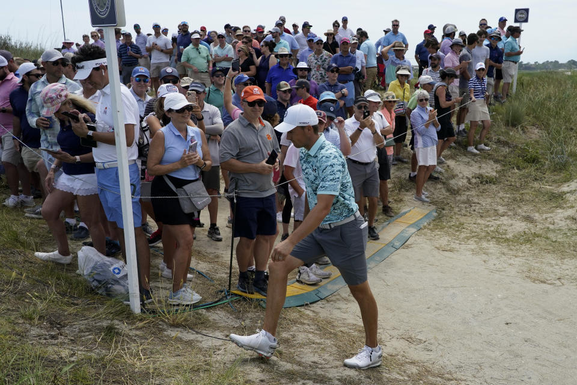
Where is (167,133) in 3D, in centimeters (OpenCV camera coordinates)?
(-111, -54, 487)

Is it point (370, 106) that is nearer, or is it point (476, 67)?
point (370, 106)

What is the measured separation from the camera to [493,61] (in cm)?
1330

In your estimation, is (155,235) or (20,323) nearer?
(20,323)

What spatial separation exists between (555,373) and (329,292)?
7.99 feet

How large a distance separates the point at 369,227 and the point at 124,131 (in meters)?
4.41

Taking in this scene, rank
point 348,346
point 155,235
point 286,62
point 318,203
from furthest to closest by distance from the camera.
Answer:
1. point 286,62
2. point 155,235
3. point 348,346
4. point 318,203

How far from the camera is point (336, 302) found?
5.86 metres

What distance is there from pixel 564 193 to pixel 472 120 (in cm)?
251

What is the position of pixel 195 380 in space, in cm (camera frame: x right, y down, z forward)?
(-62, 126, 353)

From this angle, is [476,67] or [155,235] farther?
[476,67]

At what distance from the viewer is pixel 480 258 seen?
7.32m

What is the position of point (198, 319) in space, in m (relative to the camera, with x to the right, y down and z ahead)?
(-0.81, 1.13, 4.70)

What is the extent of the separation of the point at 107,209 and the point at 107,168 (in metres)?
0.46

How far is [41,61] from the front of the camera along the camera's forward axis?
258 inches

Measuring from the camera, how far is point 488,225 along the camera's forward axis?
8672 mm

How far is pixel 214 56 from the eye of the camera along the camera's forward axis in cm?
1270

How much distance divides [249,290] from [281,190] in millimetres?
1922

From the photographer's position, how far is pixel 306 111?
154 inches

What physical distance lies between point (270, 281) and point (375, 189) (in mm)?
3542

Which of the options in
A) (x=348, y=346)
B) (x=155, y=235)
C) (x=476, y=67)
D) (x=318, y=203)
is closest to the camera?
(x=318, y=203)

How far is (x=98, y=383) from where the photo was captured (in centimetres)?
336

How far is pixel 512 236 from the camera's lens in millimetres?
8172
